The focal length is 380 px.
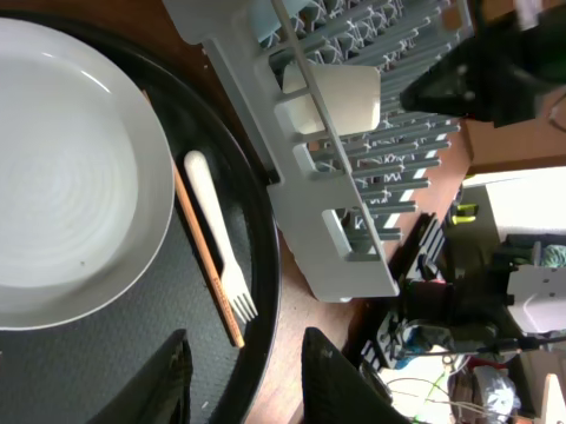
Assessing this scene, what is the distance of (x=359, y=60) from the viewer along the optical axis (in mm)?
514

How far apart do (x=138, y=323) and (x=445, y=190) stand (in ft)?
2.198

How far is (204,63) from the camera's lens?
1.160 feet

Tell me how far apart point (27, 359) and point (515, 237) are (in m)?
2.654

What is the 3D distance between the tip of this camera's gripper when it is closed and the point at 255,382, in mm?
287

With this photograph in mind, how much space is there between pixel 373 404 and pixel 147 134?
0.883 ft

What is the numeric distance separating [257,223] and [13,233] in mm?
211

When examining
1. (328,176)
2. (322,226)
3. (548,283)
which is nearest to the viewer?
(328,176)

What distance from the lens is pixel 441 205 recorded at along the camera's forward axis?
76.2cm

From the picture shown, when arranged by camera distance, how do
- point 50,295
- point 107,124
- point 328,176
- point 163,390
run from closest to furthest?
1. point 163,390
2. point 50,295
3. point 107,124
4. point 328,176

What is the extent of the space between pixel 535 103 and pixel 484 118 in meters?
0.041

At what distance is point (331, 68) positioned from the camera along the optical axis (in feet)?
1.169

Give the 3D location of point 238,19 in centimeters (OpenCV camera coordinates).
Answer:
(-3.6, -15.4, 30.2)

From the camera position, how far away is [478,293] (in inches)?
19.04

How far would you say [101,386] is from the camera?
26.2cm

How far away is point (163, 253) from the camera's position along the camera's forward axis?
0.306 m

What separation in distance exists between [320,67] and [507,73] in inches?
5.90

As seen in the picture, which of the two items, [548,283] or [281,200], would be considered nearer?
[281,200]

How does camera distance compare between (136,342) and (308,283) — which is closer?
(136,342)

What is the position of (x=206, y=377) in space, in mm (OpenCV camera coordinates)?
(-67, 145, 330)

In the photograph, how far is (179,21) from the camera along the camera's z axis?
0.326 m

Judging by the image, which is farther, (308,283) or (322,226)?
(308,283)

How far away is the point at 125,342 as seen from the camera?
277mm

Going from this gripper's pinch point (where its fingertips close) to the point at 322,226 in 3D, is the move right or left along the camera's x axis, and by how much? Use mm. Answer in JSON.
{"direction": "right", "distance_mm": 47}

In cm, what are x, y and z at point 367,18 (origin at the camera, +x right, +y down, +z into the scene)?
(11.8, -27.4, 55.0)

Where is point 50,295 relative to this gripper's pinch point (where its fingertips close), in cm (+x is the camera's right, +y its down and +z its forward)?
(-14.3, 2.1, 14.2)

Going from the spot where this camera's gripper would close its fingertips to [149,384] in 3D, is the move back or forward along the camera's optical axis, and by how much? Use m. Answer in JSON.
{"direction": "back", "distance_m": 0.031}
